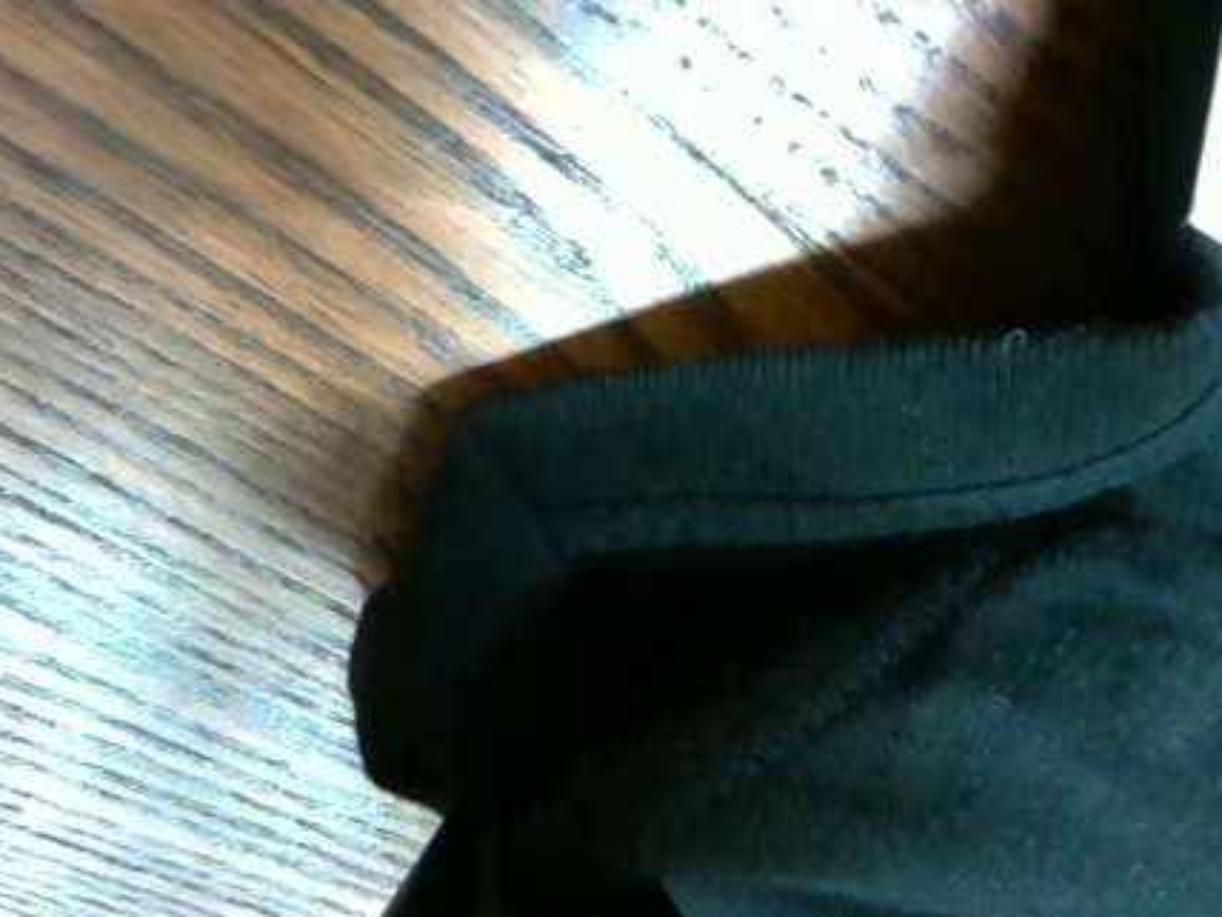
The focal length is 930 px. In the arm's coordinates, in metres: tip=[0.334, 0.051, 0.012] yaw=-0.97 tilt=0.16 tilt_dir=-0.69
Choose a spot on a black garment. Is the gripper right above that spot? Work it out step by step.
Black garment: at (915, 644)
Spot straight below the gripper: (517, 775)
Error right in the picture ≈ 0.045 m
Error up in the picture ≈ 0.014 m
Picture right, in the arm's axes = (cos(yaw), sin(yaw)) = (cos(-0.97), sin(-0.97)) = (0.565, -0.825)
Picture up, in the arm's axes = (-sin(yaw), cos(yaw)) = (0.825, 0.565)
Move = error right * picture right + error up * picture up = 0.045 * (0.565, -0.825) + 0.014 * (0.825, 0.565) = (0.037, -0.029) m
Goal = tip + move = (0.334, 0.051) + (0.037, -0.029) = (0.371, 0.022) m
Distance to move = sqrt(0.037^2 + (-0.029)^2) = 0.047 m
Lined up (within 0.02 m)? 0.047 >= 0.02, so no
